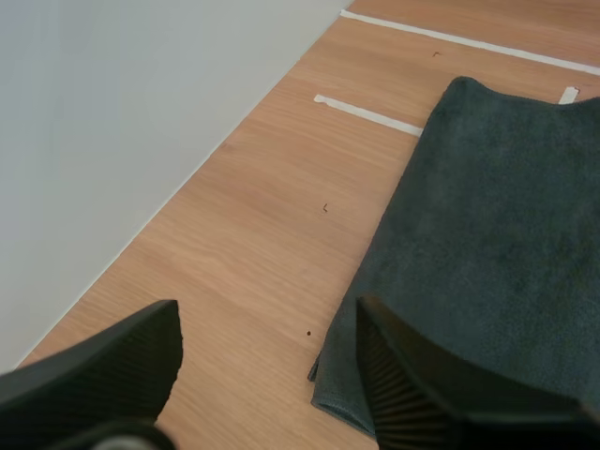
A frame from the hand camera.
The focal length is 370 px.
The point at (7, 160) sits 23 centimetres from the camera.
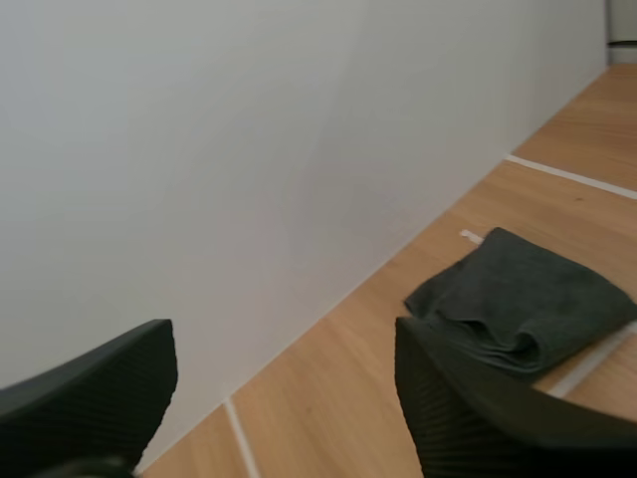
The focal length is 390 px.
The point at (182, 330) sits 52 centimetres from the camera.
